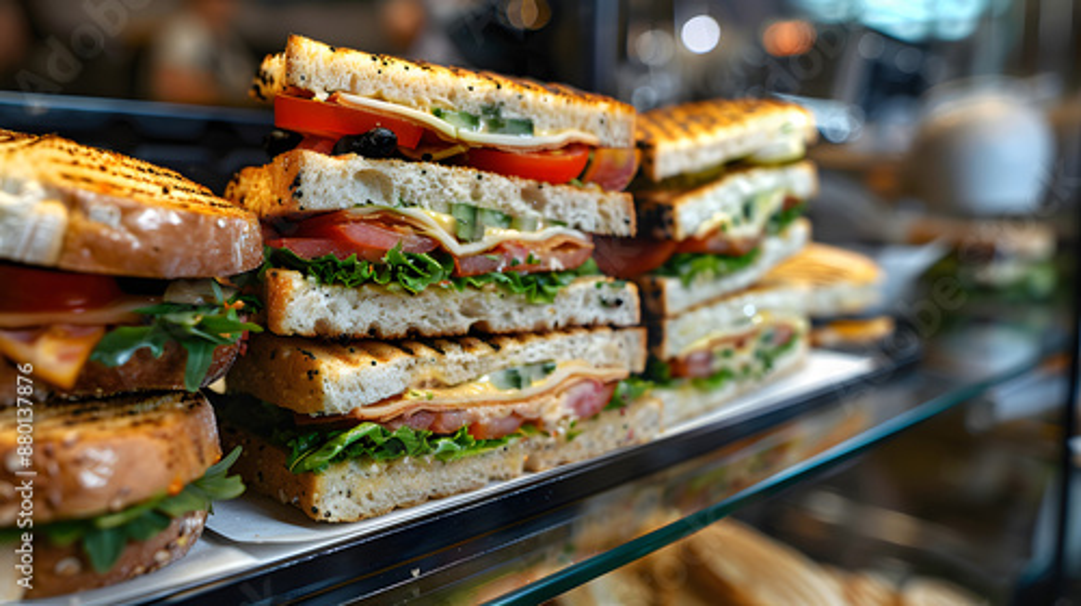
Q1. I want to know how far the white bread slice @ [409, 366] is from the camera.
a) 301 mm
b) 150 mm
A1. a) 301 mm

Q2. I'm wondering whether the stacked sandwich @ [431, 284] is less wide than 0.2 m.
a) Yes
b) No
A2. a) Yes

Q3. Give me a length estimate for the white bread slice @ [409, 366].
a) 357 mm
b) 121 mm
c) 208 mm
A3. b) 121 mm

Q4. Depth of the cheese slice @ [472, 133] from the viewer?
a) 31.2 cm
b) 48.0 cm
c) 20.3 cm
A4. a) 31.2 cm

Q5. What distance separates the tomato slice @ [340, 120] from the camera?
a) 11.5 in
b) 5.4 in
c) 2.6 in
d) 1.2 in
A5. a) 11.5 in

